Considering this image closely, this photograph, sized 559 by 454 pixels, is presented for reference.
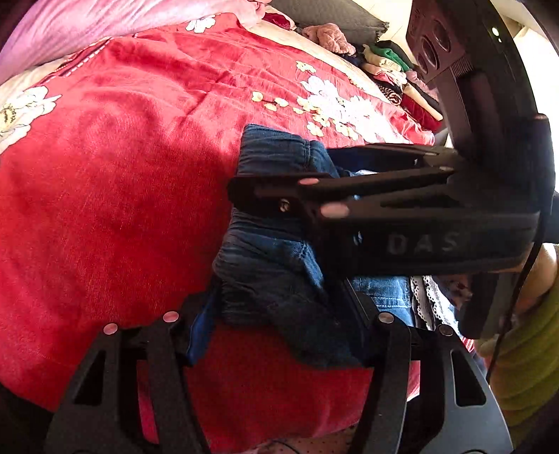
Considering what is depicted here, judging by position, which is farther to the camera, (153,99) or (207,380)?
(153,99)

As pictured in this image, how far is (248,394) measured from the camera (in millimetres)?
84

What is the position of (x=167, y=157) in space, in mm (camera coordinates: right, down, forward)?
(-69, -42, 117)

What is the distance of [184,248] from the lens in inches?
4.06

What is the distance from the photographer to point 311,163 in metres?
0.10

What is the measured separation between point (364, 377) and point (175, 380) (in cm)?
13.3

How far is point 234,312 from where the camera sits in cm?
9.8

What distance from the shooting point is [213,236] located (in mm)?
113

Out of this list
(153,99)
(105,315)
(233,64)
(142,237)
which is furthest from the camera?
(233,64)

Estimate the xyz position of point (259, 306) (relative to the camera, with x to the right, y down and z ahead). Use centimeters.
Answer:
(-1.0, 3.8, 9.8)

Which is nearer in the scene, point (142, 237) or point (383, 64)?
point (142, 237)

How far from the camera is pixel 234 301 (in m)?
0.10

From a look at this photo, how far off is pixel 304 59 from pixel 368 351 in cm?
55.2

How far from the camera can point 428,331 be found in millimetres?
65

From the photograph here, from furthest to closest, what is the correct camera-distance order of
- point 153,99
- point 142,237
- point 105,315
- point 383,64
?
point 383,64, point 153,99, point 142,237, point 105,315

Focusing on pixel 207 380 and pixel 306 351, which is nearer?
pixel 207 380

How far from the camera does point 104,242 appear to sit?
8.1 cm

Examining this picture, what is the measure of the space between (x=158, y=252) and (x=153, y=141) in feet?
0.24

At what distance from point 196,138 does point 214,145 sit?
0.01 metres

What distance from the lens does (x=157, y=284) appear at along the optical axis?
0.09 m

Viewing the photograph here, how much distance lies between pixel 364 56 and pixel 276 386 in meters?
2.15

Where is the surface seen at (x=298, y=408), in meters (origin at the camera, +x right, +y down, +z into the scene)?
(0.011, 0.103, 0.091)

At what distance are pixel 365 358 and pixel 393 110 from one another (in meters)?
0.63
